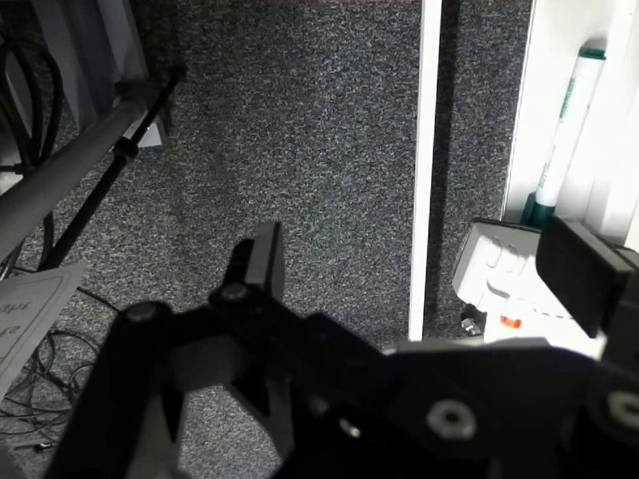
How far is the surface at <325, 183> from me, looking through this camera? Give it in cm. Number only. 102.7
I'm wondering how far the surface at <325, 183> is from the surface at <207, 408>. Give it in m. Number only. 0.750
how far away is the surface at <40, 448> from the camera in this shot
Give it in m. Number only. 1.319
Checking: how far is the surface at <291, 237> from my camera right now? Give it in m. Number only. 1.083
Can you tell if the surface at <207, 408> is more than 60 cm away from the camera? Yes
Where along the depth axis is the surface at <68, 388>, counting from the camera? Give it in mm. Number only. 1225
